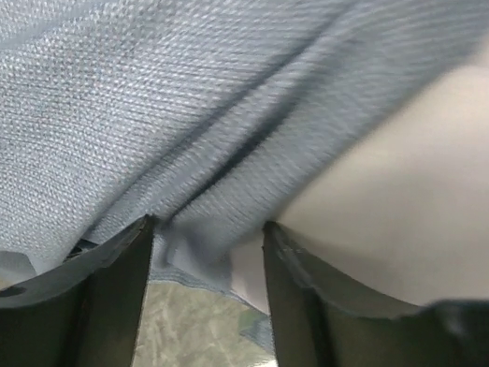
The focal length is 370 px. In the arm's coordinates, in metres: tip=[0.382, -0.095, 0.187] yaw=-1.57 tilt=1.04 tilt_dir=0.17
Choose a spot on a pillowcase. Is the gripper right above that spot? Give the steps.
Pillowcase: at (158, 79)
Where the gripper would land: (207, 227)
Error right in the picture ≈ -0.010 m
Error up in the picture ≈ 0.053 m
Picture right, in the arm's axes = (cos(yaw), sin(yaw)) = (cos(-1.57), sin(-1.57)) = (0.001, -1.000)
Picture up, in the arm's axes = (-sin(yaw), cos(yaw)) = (1.000, 0.001)
Move = error right × picture right + error up × picture up = -0.010 × (0.001, -1.000) + 0.053 × (1.000, 0.001) = (0.053, 0.010) m
Goal = tip + move = (0.382, -0.095) + (0.053, 0.010) = (0.435, -0.085) m
Length of the move = √(0.053² + 0.010²) = 0.054 m
Lined up (within 0.02 m)? 0.054 ≥ 0.02, so no
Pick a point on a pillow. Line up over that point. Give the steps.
Pillow: at (410, 171)
Where the gripper would land: (207, 227)
Error right in the picture ≈ 0.073 m
Error up in the picture ≈ 0.018 m
Picture right, in the arm's axes = (cos(yaw), sin(yaw)) = (cos(-1.57), sin(-1.57)) = (0.001, -1.000)
Picture up, in the arm's axes = (-sin(yaw), cos(yaw)) = (1.000, 0.001)
Move = error right × picture right + error up × picture up = 0.073 × (0.001, -1.000) + 0.018 × (1.000, 0.001) = (0.018, -0.073) m
Goal = tip + move = (0.382, -0.095) + (0.018, -0.073) = (0.400, -0.168) m
Length of the move = √(0.018² + (-0.073)²) = 0.075 m
Lined up before moving (within 0.02 m)? 0.075 ≥ 0.02, so no
